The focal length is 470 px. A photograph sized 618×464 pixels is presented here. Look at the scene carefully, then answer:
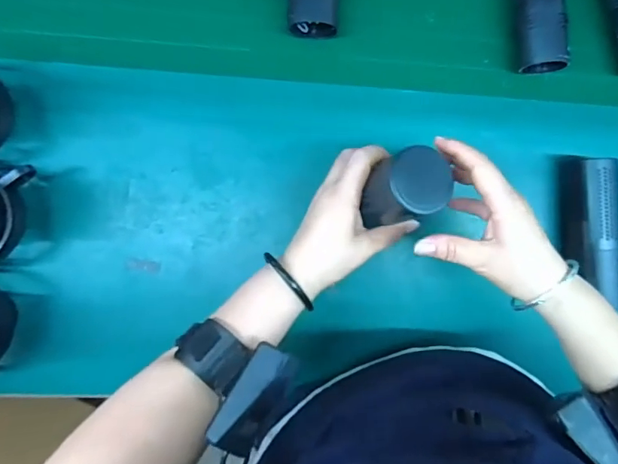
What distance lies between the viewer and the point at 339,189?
388 mm

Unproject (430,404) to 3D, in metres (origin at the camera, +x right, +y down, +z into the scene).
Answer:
(0.086, 0.119, 0.333)

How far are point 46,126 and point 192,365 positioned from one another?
0.348 m

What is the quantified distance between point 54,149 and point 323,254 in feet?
1.125

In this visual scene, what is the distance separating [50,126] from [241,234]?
0.236 m

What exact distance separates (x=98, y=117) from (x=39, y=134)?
63 mm

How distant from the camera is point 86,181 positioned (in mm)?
545

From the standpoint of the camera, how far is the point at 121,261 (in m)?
0.546

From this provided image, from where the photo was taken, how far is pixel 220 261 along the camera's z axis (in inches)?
21.06

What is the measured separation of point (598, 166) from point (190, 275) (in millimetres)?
454

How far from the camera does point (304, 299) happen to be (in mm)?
394

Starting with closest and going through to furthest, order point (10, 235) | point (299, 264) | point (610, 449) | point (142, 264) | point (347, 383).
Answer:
point (610, 449)
point (299, 264)
point (347, 383)
point (10, 235)
point (142, 264)

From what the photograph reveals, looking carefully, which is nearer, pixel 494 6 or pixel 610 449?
pixel 610 449

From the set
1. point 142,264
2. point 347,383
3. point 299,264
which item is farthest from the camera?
point 142,264

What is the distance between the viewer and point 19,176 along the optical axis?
0.495m

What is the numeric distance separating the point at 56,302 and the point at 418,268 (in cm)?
39.5

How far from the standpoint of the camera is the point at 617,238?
1.528ft

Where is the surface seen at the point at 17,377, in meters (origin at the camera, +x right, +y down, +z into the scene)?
(-0.288, 0.142, 0.547)

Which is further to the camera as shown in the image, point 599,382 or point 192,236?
point 192,236

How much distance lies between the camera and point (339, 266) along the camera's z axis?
0.397 meters

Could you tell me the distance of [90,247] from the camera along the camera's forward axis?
21.70 inches

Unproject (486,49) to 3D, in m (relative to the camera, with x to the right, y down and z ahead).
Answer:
(0.207, -0.213, 0.507)

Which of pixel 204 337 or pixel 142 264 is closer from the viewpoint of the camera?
pixel 204 337
